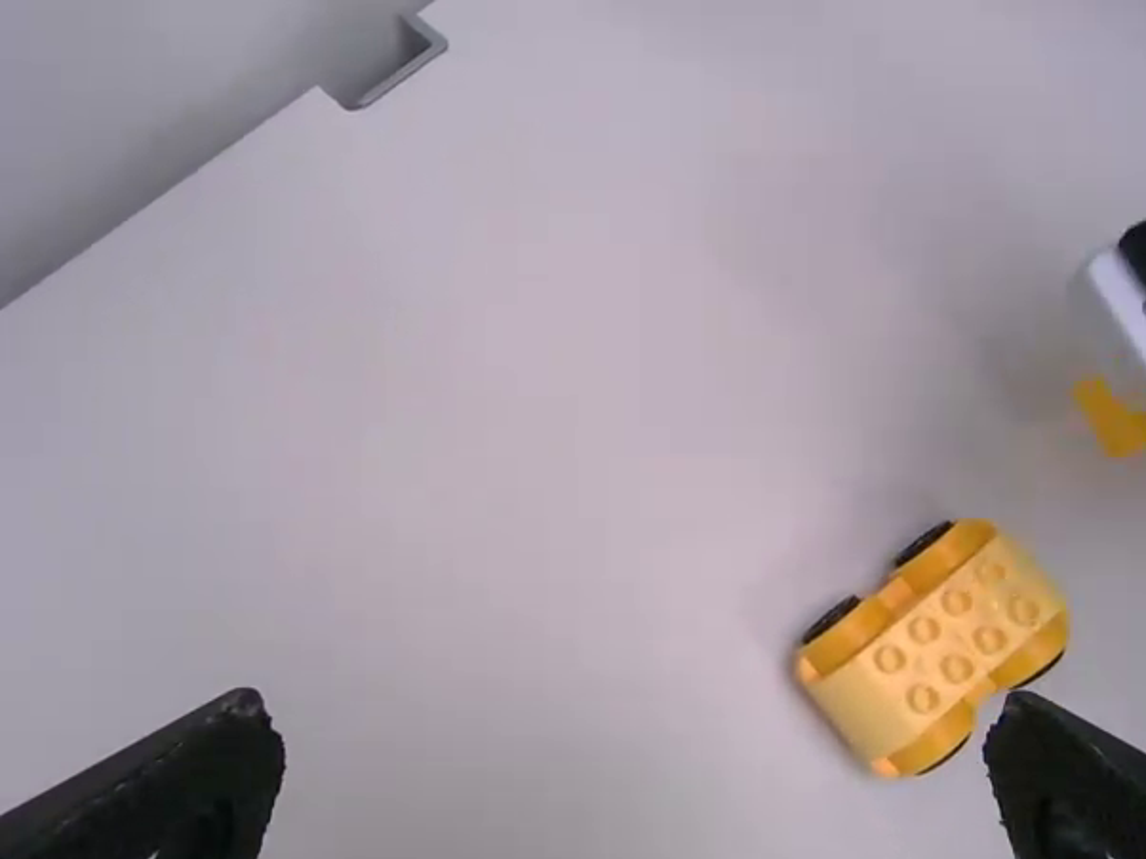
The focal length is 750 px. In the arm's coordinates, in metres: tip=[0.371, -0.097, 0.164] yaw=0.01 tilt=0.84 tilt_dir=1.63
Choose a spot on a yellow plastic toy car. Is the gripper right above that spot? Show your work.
Yellow plastic toy car: at (966, 623)
Going straight down, the gripper lands at: (659, 752)
Gap right in the image ≈ 0.106 m
Gap up in the image ≈ 0.040 m
Image right, in the arm's axes = (cos(yaw), sin(yaw)) = (cos(0.01), sin(0.01)) = (1.000, 0.010)
Image up, in the arm's axes = (-sin(yaw), cos(yaw)) = (-0.010, 1.000)
Move = gap right * image right + gap up * image up = 0.106 * (1.000, 0.010) + 0.040 * (-0.010, 1.000) = (0.106, 0.041) m
New position = tip + move = (0.371, -0.097) + (0.106, 0.041) = (0.477, -0.056) m
Distance to move = sqrt(0.106^2 + 0.041^2) = 0.114 m
Lined up (within 0.02 m)? 0.114 >= 0.02, so no
